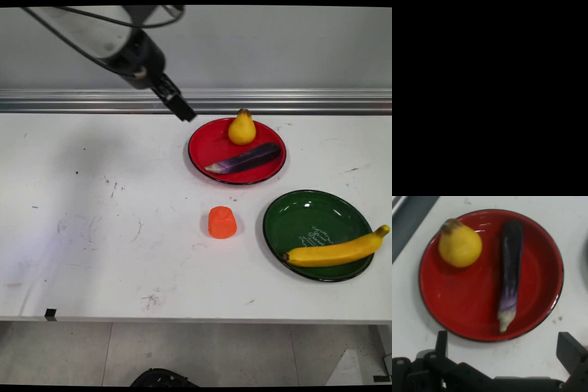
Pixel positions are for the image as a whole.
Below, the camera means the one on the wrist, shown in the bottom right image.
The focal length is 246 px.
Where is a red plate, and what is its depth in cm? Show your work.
Location: (464, 302)
Endpoints: (436, 320), (547, 232)
Size in the image = √((547 - 436)² + (320 - 232)²) = 142 px
Real size ≈ 23.9 cm
Depth = focal length × real size / size in the image = 246 × 23.9 / 142 = 41.4 cm
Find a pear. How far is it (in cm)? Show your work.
Location: (460, 245)
Endpoints: (440, 234), (478, 257)
Size in the image = √((478 - 440)² + (257 - 234)²) = 44 px
Real size ≈ 7.8 cm
Depth = focal length × real size / size in the image = 246 × 7.8 / 44 = 43.6 cm
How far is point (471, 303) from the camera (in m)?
0.432
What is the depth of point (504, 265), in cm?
41.5
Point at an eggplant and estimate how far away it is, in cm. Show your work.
Location: (510, 273)
Endpoints: (507, 326), (513, 219)
Size in the image = √((513 - 507)² + (326 - 219)²) = 107 px
Real size ≈ 18.7 cm
Depth = focal length × real size / size in the image = 246 × 18.7 / 107 = 43.0 cm
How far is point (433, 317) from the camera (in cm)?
41.1
